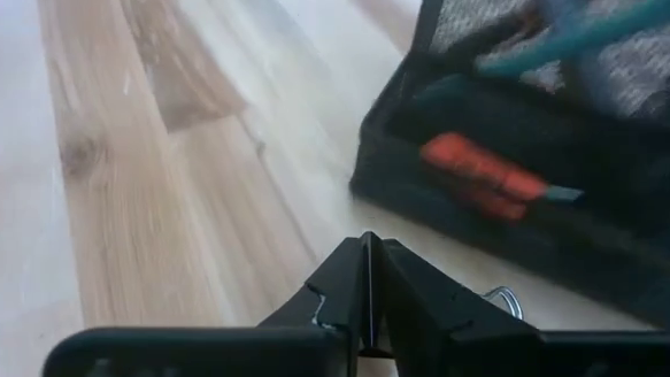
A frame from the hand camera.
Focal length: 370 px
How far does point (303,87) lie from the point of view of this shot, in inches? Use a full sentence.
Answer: From the viewpoint of this photo, point (303,87) is 7.4 inches away.
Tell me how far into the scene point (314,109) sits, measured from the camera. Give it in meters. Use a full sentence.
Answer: Point (314,109) lies at roughly 0.180 meters from the camera.
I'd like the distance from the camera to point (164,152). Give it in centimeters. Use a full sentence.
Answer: The estimated depth of point (164,152) from the camera is 16.1 centimeters.
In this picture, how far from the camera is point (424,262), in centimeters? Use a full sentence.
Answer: From the viewpoint of this photo, point (424,262) is 8.7 centimeters away.
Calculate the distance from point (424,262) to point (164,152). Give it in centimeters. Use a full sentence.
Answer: The 3D distance between point (424,262) and point (164,152) comes to 12.4 centimeters.
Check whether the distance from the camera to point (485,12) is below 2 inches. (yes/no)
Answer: No.
